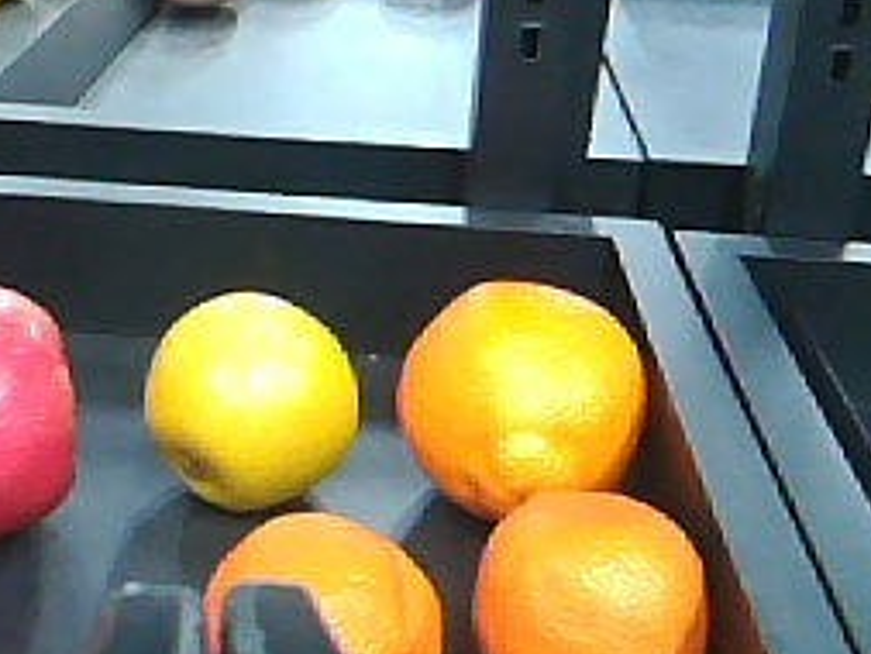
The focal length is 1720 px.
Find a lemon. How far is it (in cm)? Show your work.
Location: (253, 401)
Edge pixels: (175, 323), (326, 474)
Size in the image = √((326 - 175)² + (474 - 323)²) = 214 px
Real size ≈ 8.1 cm
Depth = focal length × real size / size in the image = 1720 × 8.1 / 214 = 65.1 cm
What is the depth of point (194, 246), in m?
0.795
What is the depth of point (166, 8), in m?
1.348
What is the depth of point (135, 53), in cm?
124.1
